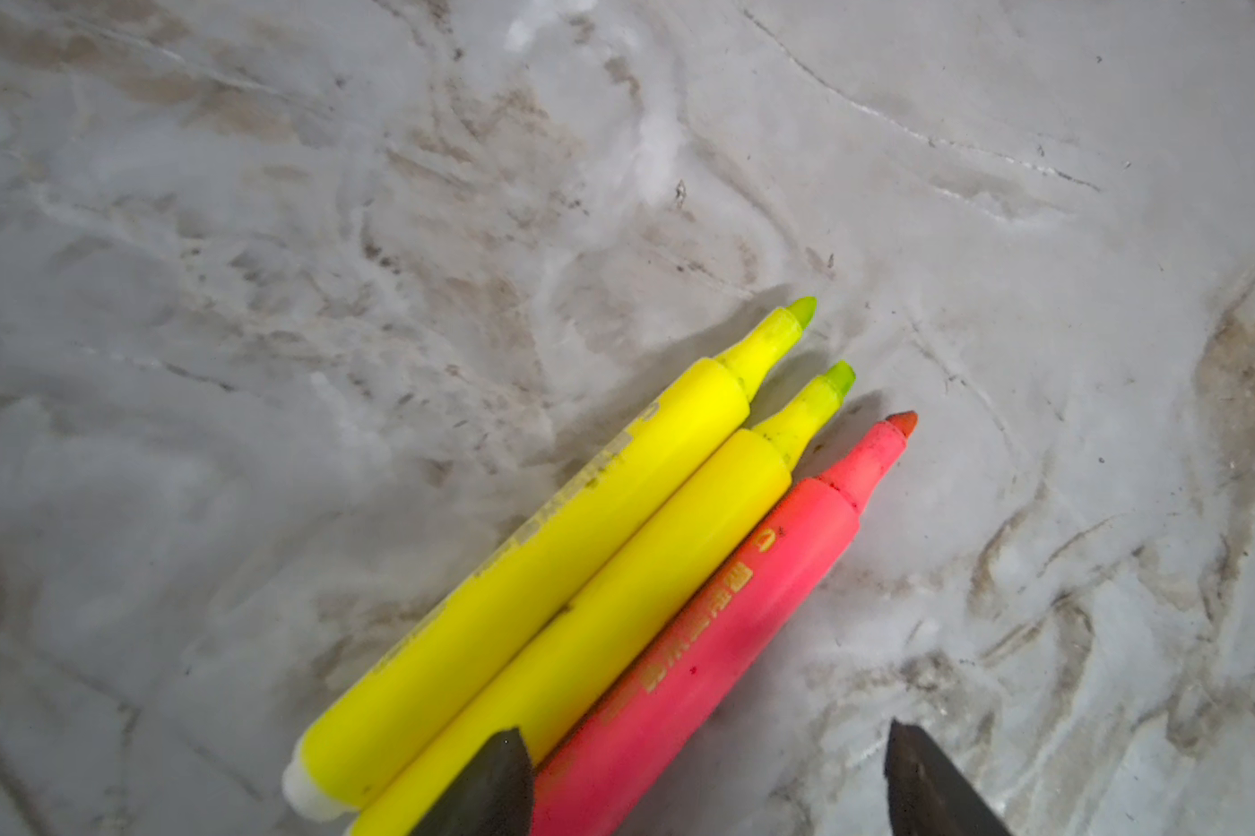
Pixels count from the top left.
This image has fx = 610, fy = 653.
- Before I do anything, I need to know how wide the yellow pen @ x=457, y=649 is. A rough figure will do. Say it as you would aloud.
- Fifteen millimetres.
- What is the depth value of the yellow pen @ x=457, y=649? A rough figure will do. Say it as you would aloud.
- One hundred two millimetres.
